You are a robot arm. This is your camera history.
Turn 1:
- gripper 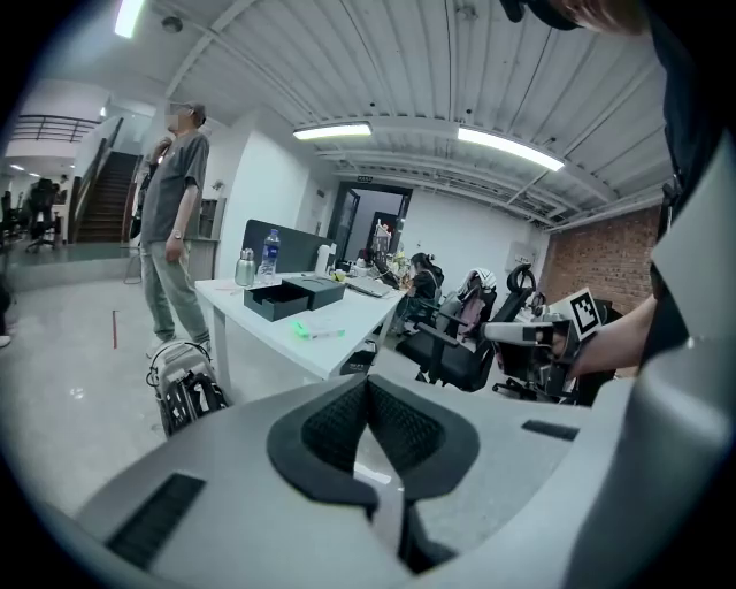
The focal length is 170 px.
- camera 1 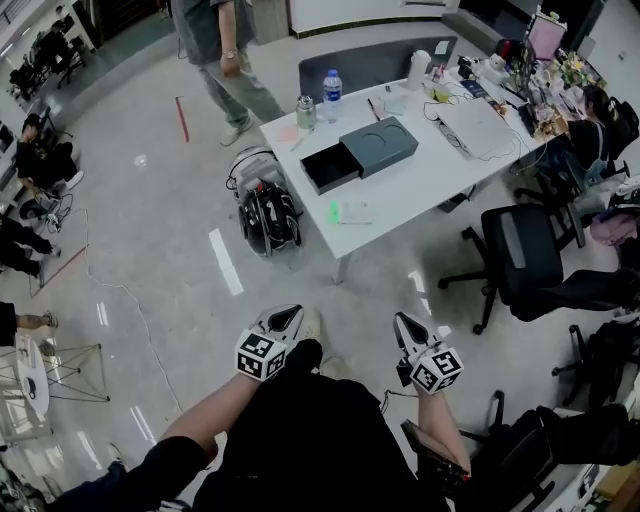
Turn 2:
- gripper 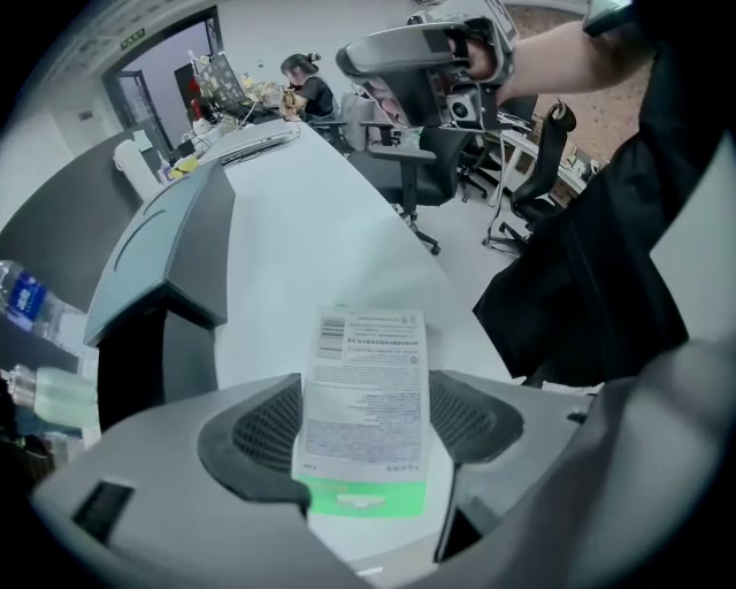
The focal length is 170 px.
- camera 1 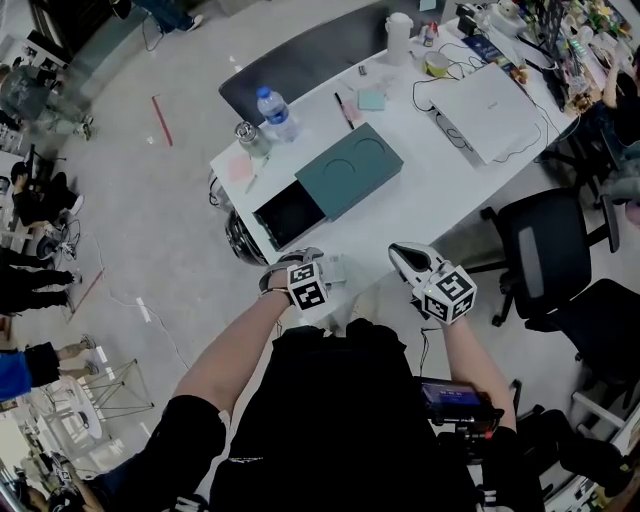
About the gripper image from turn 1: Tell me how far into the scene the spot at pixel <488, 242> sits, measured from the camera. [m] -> 3.21 m
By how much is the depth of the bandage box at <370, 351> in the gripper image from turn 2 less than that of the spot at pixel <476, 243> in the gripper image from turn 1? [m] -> 3.19 m
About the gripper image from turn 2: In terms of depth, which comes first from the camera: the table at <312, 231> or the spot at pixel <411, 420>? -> the spot at pixel <411, 420>
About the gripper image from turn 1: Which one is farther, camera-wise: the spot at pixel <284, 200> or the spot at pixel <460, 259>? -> the spot at pixel <460, 259>
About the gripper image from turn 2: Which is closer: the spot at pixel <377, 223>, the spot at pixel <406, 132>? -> the spot at pixel <377, 223>
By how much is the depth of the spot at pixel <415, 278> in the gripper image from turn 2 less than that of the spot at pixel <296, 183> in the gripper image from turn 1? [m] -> 2.70 m
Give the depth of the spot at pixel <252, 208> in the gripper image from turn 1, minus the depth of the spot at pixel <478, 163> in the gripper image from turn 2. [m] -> 0.99 m
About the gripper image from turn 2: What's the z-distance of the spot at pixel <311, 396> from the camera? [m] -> 0.09 m
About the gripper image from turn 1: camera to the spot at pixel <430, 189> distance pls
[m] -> 3.42 m
